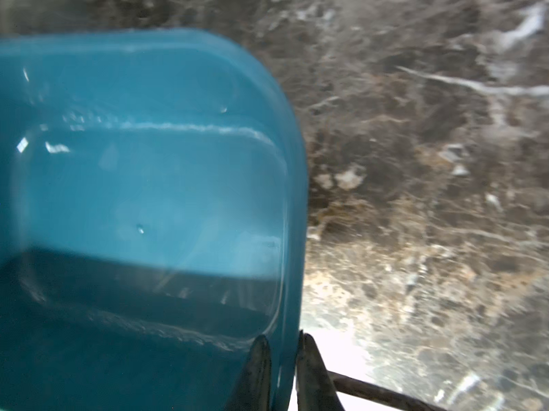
Say the depth of the spot at (444, 363). Give it in inches.
Answer: 5.1 inches
does the camera sit more than 10 inches from the spot at (514, 324)
Write 1 for yes and 0 for no.
Answer: 0
Depth to the spot at (191, 122), please. Give it in inches.
Answer: 5.7 inches
is the spot at (38, 104) nearer to camera compared to the spot at (539, 225)
Write 1 for yes and 0 for no.
Answer: 0
Find the depth of the spot at (469, 298). Give it in inches.
Answer: 5.0 inches
